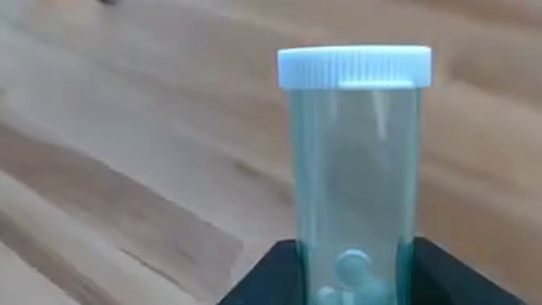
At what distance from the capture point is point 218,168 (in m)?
0.34

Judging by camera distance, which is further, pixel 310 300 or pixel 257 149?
pixel 257 149

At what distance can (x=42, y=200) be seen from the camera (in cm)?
39.7

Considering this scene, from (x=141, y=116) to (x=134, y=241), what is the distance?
0.09m

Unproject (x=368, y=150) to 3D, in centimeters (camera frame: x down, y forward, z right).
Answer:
(0.0, 8.9, 1.7)

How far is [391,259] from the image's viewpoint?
92 mm

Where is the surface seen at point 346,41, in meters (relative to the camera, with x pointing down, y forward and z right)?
(-0.072, 0.337, 0.049)

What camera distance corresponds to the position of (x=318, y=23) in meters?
0.35

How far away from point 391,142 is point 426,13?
0.847 feet

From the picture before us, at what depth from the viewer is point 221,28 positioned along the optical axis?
0.39 meters

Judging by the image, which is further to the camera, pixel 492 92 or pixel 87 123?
pixel 87 123

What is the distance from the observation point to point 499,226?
0.26m

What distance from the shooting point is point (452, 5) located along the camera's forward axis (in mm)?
315

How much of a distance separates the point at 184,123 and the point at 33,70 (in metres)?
0.17

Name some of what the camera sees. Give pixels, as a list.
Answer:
- clear green-tinted bottle (355,226)

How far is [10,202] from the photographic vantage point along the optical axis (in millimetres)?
411

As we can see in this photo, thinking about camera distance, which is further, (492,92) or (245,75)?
(245,75)

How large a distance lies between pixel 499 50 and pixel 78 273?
0.996 ft
